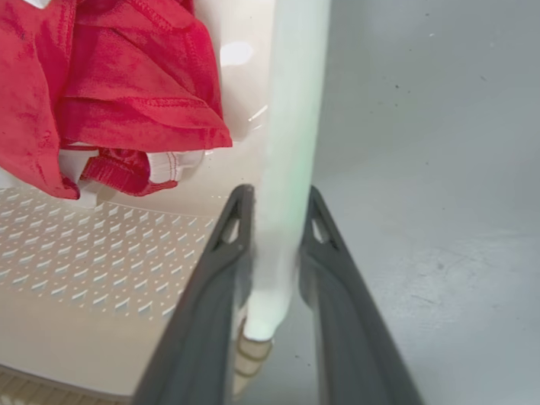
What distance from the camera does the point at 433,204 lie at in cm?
24.8

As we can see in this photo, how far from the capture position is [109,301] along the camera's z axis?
19.2 cm

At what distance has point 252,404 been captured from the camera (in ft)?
1.138

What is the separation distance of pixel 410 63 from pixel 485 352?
0.210 metres

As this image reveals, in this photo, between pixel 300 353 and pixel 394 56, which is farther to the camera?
pixel 300 353

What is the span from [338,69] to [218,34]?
0.081 metres

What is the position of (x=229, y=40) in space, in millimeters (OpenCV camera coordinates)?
(-27, -106, 236)

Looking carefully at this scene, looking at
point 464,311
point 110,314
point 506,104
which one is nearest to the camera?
point 110,314

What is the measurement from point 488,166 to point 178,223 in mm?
206

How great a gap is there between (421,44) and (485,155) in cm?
7.9

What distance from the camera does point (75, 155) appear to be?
0.228 m

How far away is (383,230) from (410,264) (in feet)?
0.102

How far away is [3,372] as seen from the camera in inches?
5.89

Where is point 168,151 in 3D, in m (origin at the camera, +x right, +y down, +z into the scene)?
(-0.065, -0.033, 0.236)

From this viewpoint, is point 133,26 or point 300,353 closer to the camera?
point 133,26

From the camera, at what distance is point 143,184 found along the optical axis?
25.0 centimetres

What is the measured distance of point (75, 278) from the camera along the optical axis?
20.6 cm

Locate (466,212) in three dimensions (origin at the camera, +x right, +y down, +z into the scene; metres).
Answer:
(0.128, 0.006, 0.244)

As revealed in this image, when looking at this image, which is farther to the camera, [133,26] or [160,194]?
[160,194]

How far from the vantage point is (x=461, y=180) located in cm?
23.8

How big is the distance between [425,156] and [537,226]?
8.3 cm

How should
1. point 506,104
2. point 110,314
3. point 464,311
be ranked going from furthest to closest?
point 464,311 → point 506,104 → point 110,314

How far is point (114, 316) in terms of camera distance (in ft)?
0.598
